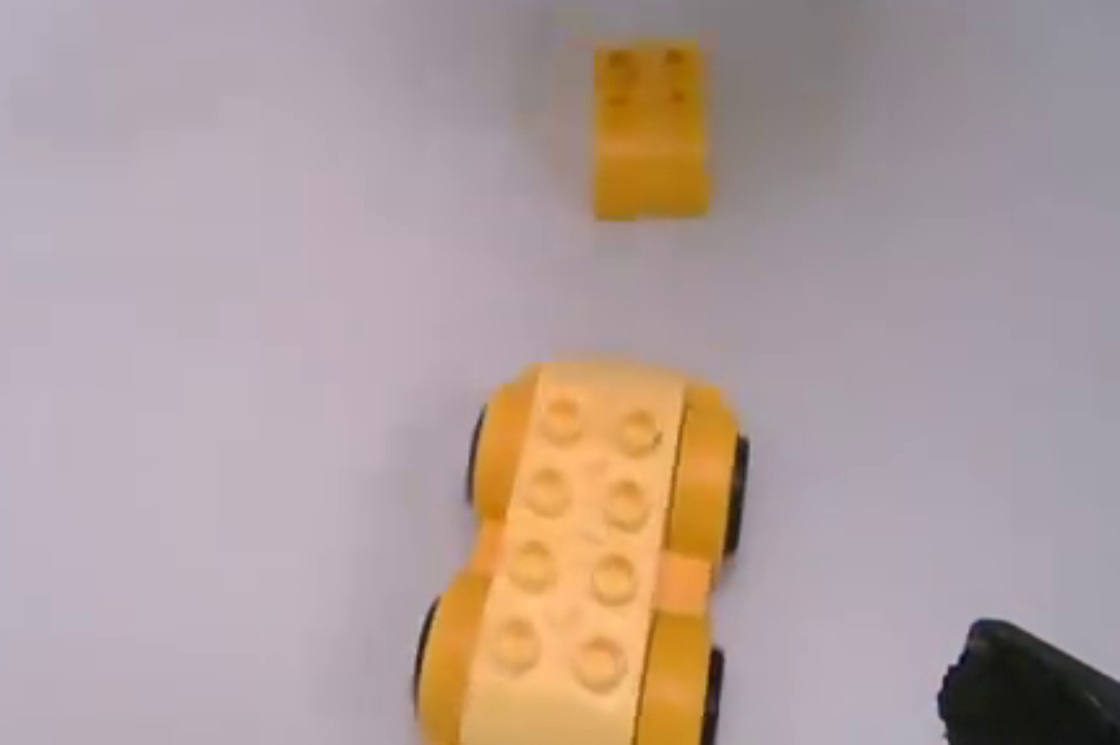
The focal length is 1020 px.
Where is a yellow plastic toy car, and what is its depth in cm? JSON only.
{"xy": [569, 665], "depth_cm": 18.9}
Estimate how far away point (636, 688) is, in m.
0.185
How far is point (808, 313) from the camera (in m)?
0.265
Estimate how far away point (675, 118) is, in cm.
27.8
